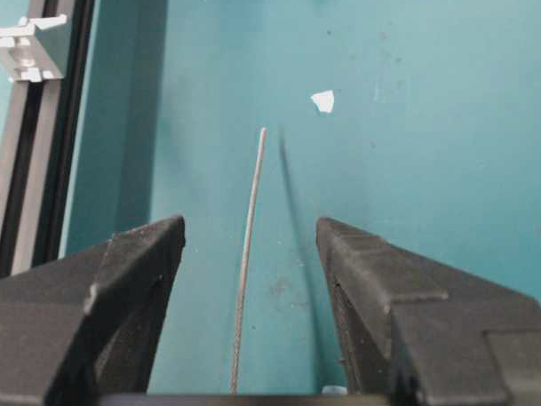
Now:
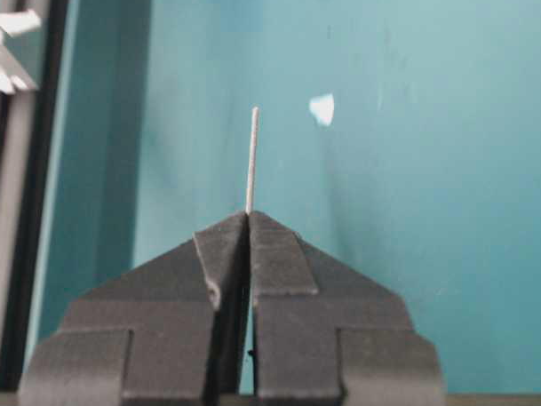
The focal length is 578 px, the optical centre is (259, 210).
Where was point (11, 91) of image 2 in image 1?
[39, 80]
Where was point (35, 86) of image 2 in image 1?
[62, 77]
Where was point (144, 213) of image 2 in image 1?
[158, 195]
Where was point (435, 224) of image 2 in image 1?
[425, 205]
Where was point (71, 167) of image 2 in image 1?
[92, 154]
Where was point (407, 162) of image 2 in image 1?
[399, 149]
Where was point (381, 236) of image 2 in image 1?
[375, 216]
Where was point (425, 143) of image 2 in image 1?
[417, 132]
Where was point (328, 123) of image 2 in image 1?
[327, 114]
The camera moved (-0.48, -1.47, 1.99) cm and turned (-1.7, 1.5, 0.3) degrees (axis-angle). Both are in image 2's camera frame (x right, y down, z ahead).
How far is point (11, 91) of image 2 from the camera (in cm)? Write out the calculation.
In image 1: (39, 80)
Lens distortion: small
Without the rotation = (39, 80) rotated by (1.7, -1.5, -0.3) degrees = (19, 62)
Disparity in y = 62 − 91 = -29 px
Pixels from centre = 62 − 210 = -148 px
Depth = (focal length × move down − pixels from centre × move ahead) / disparity = (578 × (-1.47) − (-148) × 1.99) / (-29) = (-849.66 − (-294.52)) / (-29) = -555.14 / (-29) = 19.1 cm
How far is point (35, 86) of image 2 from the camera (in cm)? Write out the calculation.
In image 1: (62, 77)
Lens distortion: small
Without the rotation = (62, 77) rotated by (1.7, -1.5, -0.3) degrees = (43, 59)
Disparity in y = 59 − 86 = -27 px
Pixels from centre = 59 − 210 = -151 px
Depth = (focal length × move down − pixels from centre × move ahead) / disparity = (578 × (-1.47) − (-151) × 1.99) / (-27) = (-849.66 − (-300.49)) / (-27) = -549.17 / (-27) = 20.3 cm
